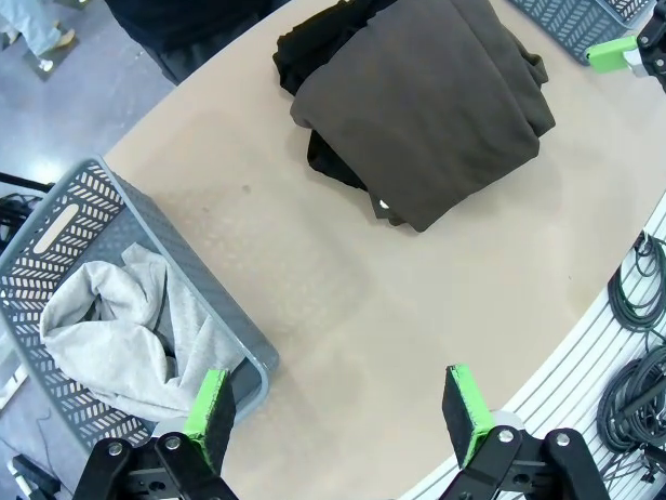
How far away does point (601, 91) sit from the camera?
468 mm

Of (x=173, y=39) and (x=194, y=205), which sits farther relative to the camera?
(x=173, y=39)

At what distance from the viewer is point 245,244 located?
1.492 feet

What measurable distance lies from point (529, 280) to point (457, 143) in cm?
20.5

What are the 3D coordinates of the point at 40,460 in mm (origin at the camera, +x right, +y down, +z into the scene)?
(-1349, 972, 1246)

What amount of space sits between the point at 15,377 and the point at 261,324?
164.9cm

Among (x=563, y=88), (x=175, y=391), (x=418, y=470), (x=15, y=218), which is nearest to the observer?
(x=175, y=391)

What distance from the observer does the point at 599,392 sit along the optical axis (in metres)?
0.552

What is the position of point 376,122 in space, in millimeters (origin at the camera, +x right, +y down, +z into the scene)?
(40, -115, 340)

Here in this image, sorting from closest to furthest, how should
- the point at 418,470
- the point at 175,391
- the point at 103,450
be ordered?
the point at 103,450 < the point at 175,391 < the point at 418,470

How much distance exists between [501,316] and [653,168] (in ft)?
1.186

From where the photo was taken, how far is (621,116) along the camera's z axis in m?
0.463

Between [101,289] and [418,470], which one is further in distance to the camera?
[418,470]

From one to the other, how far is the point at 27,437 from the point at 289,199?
1837 millimetres

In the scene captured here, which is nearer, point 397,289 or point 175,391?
point 175,391

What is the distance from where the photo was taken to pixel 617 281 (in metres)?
0.562

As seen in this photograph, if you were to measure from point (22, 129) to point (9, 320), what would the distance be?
1791 millimetres

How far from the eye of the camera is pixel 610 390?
542mm

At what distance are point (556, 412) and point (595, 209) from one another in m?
0.349

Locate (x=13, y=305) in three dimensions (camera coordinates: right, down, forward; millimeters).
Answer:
(-381, 66, 352)

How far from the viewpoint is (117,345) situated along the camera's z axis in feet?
1.190

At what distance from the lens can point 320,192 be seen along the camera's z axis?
1.507ft

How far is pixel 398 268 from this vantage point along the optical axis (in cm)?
44.6
